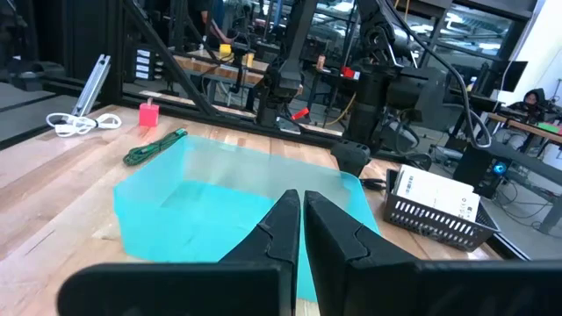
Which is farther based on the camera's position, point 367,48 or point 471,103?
point 471,103

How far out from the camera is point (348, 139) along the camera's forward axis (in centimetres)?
49.5

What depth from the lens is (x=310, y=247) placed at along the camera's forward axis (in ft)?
0.305

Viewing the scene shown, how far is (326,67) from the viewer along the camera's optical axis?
416.0 cm

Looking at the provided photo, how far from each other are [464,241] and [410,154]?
35.2cm

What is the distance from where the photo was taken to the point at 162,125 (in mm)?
607

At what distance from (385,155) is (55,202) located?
26.20 inches

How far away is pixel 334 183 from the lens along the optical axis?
41.3 centimetres

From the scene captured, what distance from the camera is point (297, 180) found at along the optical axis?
1.373 feet

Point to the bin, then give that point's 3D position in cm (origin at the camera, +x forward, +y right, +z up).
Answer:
[237, 197], at (41.4, -6.1, -6.0)

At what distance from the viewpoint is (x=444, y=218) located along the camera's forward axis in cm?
39.9

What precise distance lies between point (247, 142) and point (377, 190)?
0.937ft

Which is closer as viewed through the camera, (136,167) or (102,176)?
(102,176)

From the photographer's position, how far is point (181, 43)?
1815 millimetres

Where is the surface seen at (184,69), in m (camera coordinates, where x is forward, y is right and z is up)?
(1.582, -0.526, 0.479)

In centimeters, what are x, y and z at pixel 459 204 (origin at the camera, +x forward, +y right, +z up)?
(43.6, 27.6, -7.4)

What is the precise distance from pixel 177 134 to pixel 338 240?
0.519 metres

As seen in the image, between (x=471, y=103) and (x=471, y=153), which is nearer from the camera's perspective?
(x=471, y=153)
